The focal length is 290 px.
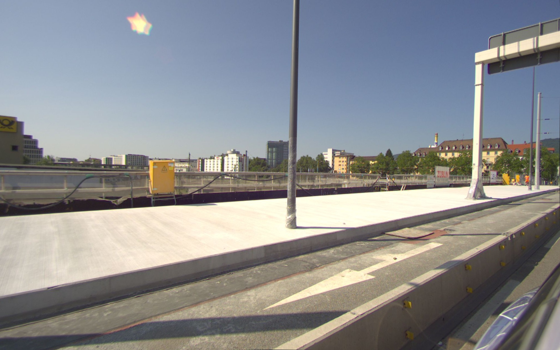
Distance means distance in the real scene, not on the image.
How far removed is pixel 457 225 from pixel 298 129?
18.3ft

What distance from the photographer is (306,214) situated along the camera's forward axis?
8.40 metres

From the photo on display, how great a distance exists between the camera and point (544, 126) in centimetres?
2968

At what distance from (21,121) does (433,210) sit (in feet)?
296

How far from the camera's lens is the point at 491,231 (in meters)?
7.55

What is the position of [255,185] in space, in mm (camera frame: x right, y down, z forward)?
(-895, 566, 12571)

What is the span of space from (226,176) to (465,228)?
8.16 meters

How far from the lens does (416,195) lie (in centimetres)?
1568

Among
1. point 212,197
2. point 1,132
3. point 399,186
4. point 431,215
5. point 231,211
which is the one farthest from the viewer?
point 1,132

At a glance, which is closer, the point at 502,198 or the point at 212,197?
the point at 212,197

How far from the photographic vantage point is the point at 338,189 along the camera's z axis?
16.3 meters

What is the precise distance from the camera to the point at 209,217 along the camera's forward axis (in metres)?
7.45

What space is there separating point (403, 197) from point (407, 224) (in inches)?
245

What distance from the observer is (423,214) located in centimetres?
943

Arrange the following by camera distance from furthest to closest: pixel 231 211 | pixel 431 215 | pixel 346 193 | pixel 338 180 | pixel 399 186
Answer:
pixel 399 186 > pixel 338 180 > pixel 346 193 > pixel 431 215 > pixel 231 211

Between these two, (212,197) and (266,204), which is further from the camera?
(212,197)

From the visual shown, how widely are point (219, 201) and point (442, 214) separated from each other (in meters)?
8.04

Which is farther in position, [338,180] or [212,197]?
[338,180]

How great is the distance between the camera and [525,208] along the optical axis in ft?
41.3

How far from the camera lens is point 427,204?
11694 mm

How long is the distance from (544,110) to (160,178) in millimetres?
37714

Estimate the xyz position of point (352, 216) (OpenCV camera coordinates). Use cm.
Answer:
(222, 124, 839)

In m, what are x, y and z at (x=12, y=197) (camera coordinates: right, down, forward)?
(-6.86, 0.65, 7.52)
